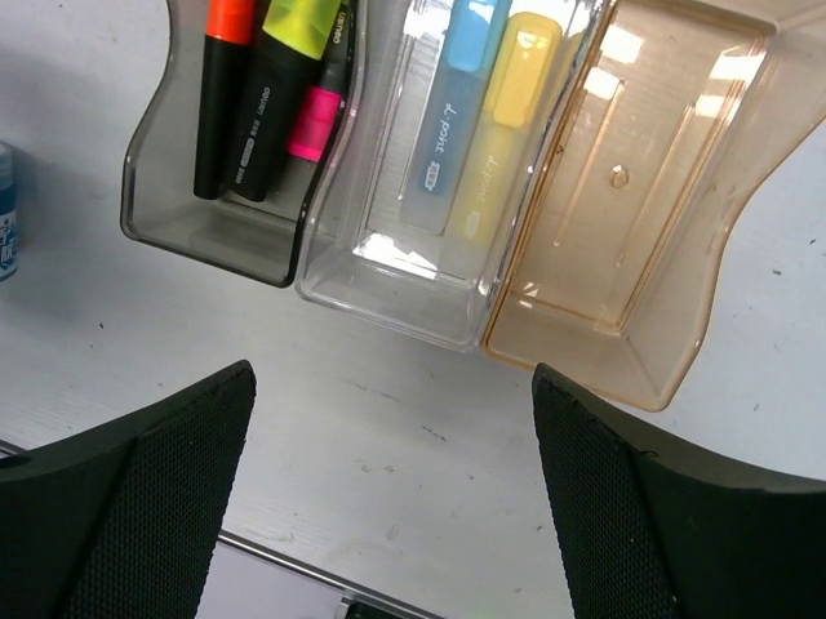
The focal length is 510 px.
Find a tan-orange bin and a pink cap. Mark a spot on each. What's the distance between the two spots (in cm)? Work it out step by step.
Tan-orange bin: pixel (621, 232), depth ≈ 24.5 cm
Pink cap: pixel (314, 123), depth ≈ 23.1 cm
Offset across the image ≈ 15.4 cm
Depth offset = 24.5 − 23.1 = 1.4 cm
Total distance = √(offset across the image² + depth offset²) = √(15.4² + 1.4²) = 15.5 cm
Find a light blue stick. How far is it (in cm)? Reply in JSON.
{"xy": [460, 89], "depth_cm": 23.0}
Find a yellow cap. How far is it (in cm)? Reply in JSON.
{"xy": [300, 26], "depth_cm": 20.5}
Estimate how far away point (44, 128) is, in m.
0.274
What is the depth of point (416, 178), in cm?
25.1
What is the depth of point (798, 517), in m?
0.047
